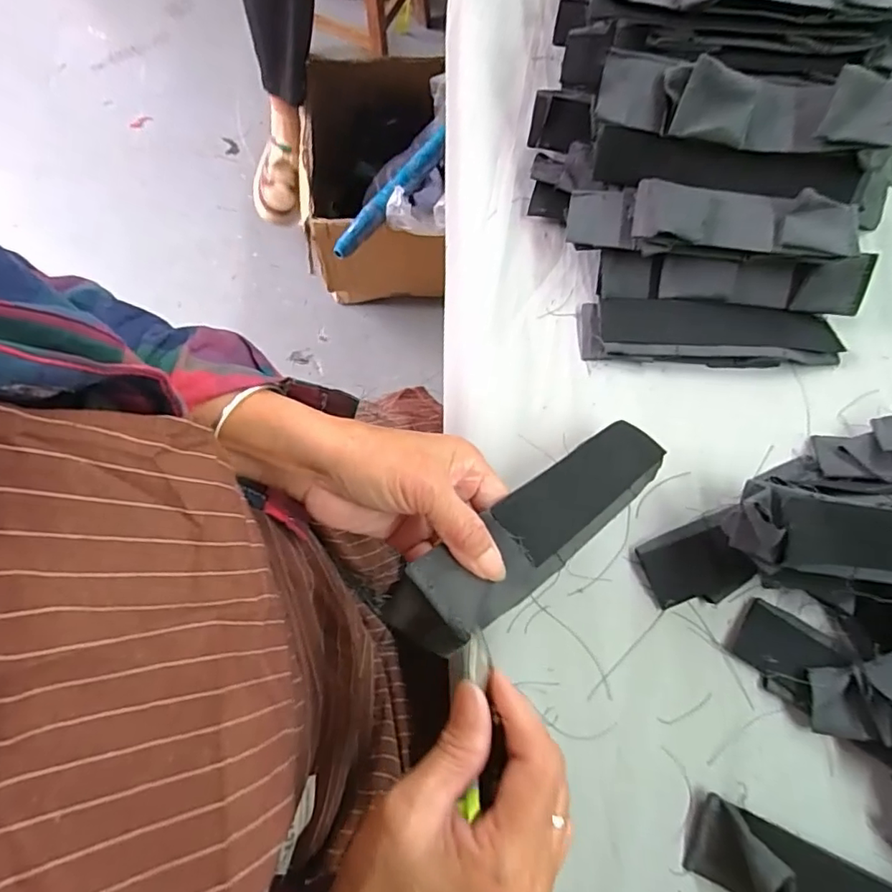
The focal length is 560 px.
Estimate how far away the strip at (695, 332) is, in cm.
42.9
